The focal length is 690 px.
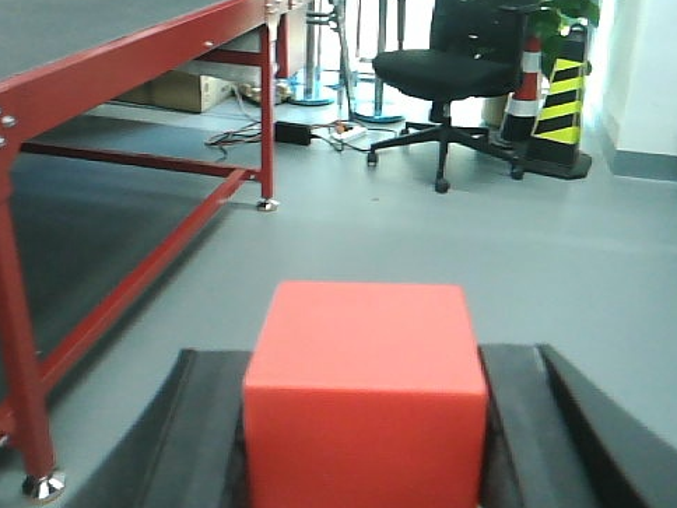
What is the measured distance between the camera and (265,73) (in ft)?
7.471

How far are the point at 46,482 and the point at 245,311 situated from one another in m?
0.698

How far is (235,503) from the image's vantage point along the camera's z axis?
0.089 metres

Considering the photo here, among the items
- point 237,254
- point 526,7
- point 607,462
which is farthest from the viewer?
point 526,7

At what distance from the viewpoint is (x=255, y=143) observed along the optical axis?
3.161 m

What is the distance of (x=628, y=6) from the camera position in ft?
9.614

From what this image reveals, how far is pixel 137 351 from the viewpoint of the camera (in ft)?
5.794

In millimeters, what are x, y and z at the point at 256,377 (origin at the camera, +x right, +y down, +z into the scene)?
(-11, 16, 93)

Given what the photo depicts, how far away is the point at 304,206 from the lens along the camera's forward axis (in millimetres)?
2564

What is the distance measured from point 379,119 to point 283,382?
346.2 centimetres

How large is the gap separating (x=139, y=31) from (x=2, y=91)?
0.501 meters

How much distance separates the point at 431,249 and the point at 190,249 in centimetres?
78.1

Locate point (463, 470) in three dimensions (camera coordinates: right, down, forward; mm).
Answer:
(18, 31, 100)

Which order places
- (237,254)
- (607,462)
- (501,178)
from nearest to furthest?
(607,462)
(237,254)
(501,178)

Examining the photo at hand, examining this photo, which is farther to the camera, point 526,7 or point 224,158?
point 224,158

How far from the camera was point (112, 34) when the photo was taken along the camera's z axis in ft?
4.736

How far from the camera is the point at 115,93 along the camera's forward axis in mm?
1393

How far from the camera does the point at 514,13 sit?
2434 mm

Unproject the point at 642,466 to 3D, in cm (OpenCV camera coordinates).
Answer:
(3.5, 2.4, 8.1)

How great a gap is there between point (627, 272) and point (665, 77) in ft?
3.284

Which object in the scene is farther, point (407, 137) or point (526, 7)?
point (407, 137)

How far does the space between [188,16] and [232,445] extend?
68.86 inches

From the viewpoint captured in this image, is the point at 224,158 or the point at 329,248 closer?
the point at 329,248
